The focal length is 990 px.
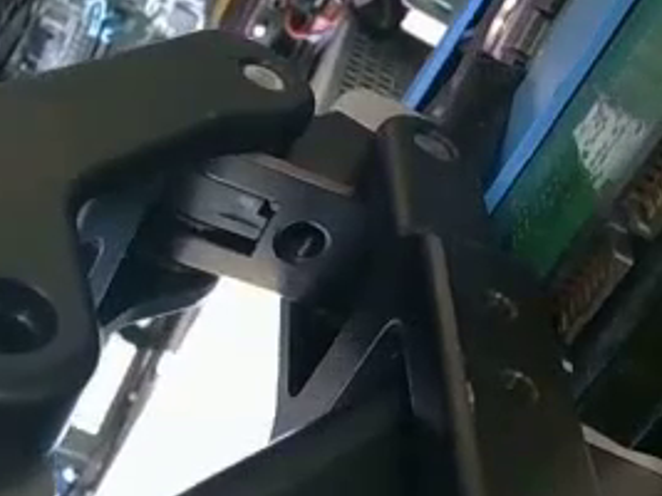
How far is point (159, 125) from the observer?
0.097 m

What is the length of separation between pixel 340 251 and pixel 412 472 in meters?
0.038

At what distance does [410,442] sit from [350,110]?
5.6cm

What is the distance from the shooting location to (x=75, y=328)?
74 millimetres

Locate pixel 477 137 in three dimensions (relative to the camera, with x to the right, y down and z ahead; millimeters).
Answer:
(21, -16, 138)

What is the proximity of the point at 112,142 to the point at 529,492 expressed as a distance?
4.8cm

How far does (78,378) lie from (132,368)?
402mm

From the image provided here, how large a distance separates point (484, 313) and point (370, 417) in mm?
14

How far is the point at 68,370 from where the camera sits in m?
0.071

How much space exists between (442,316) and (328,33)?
0.313 meters

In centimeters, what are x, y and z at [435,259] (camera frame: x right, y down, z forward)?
(1.0, 0.1, 9.3)

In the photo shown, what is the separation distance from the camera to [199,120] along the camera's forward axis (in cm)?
10.0

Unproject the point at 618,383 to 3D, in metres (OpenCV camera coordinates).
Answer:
(0.032, 0.015, 0.108)

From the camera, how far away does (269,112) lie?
0.353 feet

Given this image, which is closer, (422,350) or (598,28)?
(422,350)

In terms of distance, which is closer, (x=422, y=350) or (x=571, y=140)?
(x=422, y=350)

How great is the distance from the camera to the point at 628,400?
4.27 inches

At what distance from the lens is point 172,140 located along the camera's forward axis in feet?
0.319

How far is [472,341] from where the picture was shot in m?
0.084

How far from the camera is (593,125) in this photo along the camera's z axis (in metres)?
0.115

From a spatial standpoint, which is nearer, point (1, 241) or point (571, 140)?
point (1, 241)
